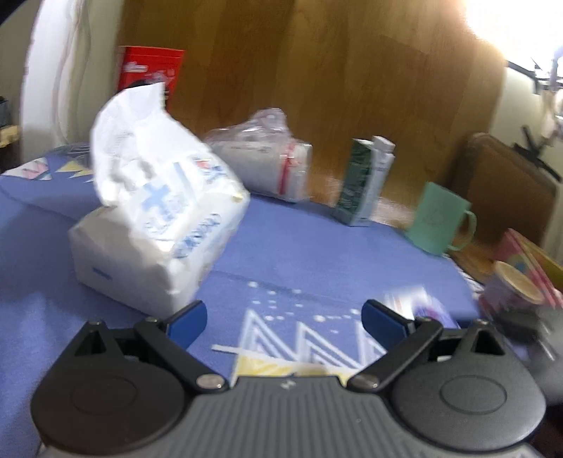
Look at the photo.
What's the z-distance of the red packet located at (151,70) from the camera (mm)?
about 255 mm
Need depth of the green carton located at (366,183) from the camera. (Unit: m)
about 0.338 m
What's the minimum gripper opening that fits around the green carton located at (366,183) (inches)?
about 2.3 in
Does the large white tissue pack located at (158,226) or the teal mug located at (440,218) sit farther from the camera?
the teal mug
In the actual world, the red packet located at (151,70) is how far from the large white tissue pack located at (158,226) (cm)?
about 26.8 cm
